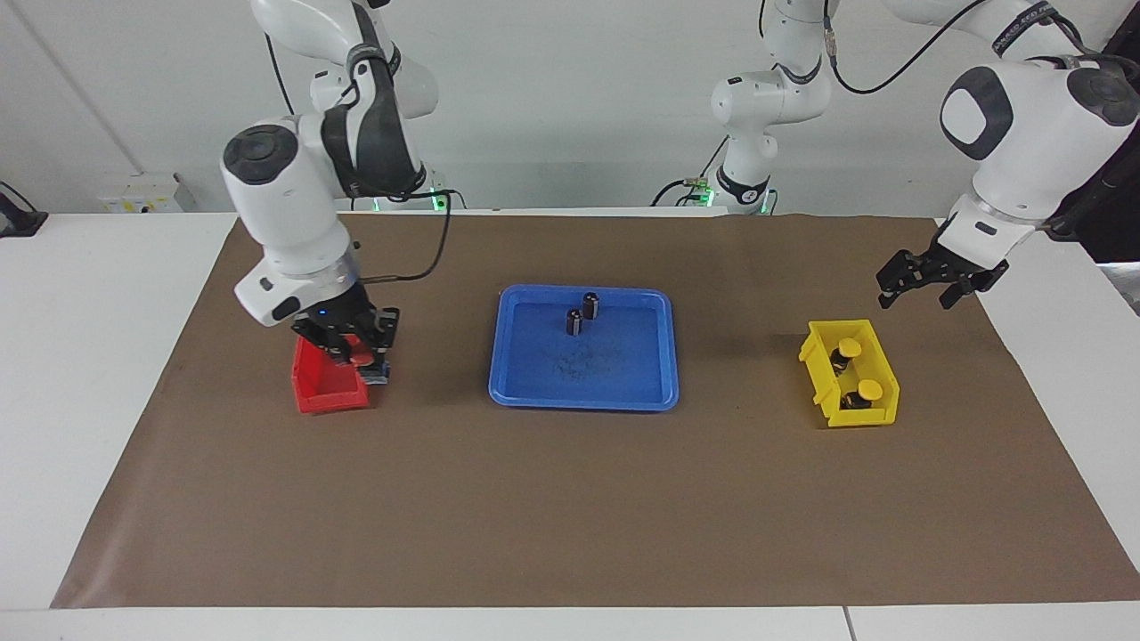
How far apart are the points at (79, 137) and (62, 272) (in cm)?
94.4
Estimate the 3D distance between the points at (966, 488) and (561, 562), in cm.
67.1
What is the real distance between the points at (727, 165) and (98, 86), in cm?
180.8
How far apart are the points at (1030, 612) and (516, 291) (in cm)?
95.6
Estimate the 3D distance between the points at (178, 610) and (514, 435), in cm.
52.7
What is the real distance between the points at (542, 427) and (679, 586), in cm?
32.4
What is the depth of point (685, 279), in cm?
113.7
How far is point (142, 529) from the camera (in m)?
0.831
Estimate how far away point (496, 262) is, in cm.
115.8
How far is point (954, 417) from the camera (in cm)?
96.8
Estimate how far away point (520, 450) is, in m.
0.917
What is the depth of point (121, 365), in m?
0.993
